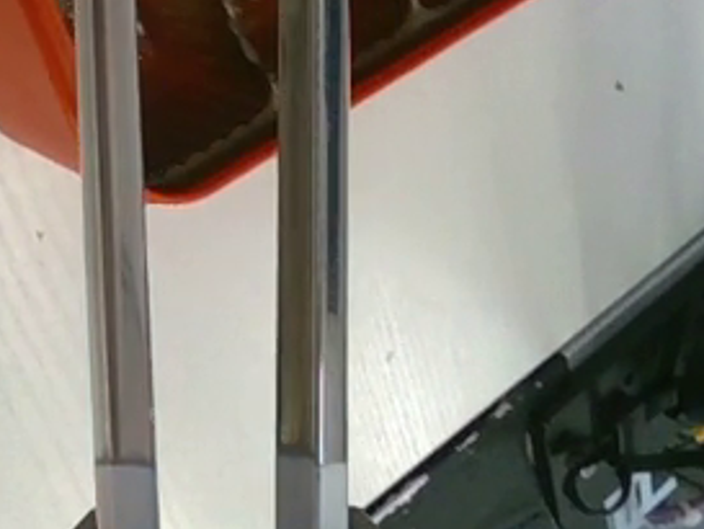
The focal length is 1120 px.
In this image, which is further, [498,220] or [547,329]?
[547,329]

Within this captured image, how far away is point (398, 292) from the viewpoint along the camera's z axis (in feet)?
1.233

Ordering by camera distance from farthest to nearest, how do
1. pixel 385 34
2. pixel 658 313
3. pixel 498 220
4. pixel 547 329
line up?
pixel 658 313, pixel 547 329, pixel 498 220, pixel 385 34

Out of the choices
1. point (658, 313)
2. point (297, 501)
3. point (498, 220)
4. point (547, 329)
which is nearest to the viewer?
point (297, 501)

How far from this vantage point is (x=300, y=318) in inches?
4.33

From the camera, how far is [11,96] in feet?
0.787

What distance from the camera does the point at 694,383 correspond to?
0.476 metres

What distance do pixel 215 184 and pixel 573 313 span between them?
24.0cm

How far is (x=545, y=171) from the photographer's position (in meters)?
0.407

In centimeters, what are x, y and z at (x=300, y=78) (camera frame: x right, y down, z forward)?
(-0.5, -1.8, 11.1)

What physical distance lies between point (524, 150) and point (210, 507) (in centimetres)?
16.2

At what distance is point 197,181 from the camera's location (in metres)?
0.239

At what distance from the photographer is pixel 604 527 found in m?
0.510

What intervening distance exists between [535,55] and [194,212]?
0.138m

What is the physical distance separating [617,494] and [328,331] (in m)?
0.415

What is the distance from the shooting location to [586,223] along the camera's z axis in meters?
0.434

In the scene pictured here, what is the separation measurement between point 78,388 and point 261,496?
0.287 ft

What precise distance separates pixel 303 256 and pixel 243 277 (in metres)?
0.221

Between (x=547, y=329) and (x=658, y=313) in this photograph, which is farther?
(x=658, y=313)

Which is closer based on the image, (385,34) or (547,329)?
(385,34)

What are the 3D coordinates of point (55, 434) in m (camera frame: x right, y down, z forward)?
(-0.083, 0.047, 0.301)

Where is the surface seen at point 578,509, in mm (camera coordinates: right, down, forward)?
(96, 105, 480)

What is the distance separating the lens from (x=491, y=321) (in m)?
0.415
